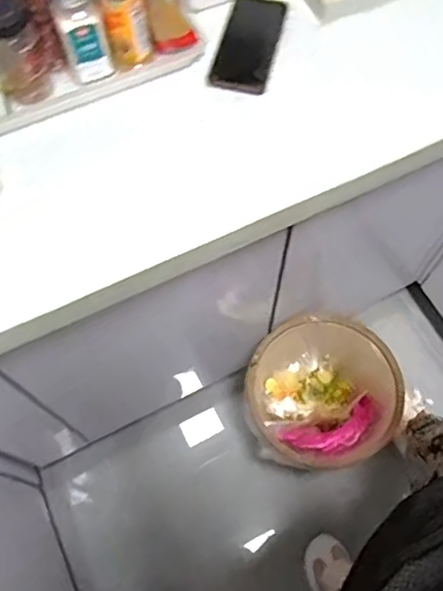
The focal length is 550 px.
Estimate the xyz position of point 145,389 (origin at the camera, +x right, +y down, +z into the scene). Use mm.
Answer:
(-314, 392, 2299)

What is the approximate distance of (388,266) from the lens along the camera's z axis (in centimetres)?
141.2

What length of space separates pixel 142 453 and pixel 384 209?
1149mm

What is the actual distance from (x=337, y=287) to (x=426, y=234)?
253mm

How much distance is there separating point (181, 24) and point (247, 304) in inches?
24.73

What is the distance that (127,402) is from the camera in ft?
7.310

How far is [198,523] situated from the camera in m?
1.921

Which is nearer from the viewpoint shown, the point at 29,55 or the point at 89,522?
the point at 29,55

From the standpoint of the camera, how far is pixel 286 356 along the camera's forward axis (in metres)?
1.183

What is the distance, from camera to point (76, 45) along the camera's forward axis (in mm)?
644

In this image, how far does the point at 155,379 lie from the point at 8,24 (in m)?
1.921

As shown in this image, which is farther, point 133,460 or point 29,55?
point 133,460

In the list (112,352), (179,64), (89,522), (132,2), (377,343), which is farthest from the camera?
(112,352)

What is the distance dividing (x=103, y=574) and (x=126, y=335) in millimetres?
888

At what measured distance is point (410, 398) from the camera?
1.158 metres

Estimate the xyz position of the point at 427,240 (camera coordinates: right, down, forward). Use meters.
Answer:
(0.513, -0.135, 1.352)

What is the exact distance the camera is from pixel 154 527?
1.831 m

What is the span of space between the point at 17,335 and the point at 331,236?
891mm

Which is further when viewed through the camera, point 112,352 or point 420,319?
point 112,352

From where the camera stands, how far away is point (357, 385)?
1.155 m

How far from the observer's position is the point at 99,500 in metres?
1.767

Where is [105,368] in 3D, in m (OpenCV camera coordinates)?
(-0.455, 0.286, 2.163)

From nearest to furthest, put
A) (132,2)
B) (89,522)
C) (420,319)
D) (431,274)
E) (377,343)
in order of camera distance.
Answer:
1. (132,2)
2. (377,343)
3. (431,274)
4. (420,319)
5. (89,522)
